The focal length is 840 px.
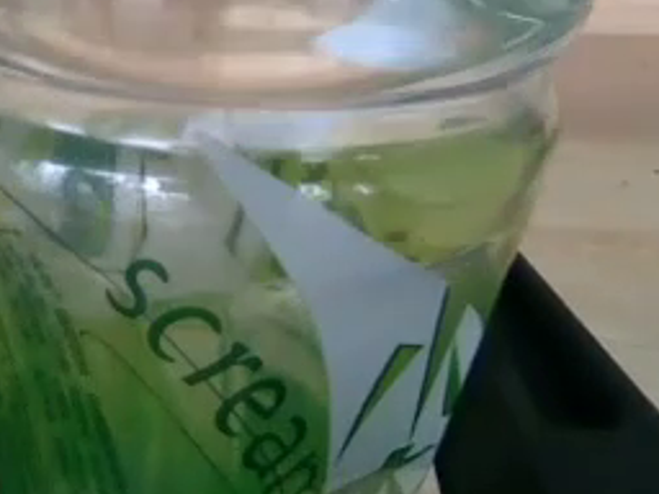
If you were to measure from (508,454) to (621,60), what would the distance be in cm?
43.6

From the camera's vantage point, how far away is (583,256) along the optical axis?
0.345 meters

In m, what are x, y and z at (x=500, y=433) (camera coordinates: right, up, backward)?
(0.016, -0.019, -0.093)

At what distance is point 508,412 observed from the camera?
9.1 centimetres

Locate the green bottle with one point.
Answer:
[243, 263]

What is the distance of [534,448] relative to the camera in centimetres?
8.6

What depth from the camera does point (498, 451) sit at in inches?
3.65

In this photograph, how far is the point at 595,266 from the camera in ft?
1.111

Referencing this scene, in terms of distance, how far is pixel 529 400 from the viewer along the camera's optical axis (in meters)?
0.092

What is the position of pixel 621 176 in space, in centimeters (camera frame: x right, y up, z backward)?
(11.9, 3.0, -39.1)

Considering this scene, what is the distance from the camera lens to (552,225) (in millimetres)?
362

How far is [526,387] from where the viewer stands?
97 millimetres
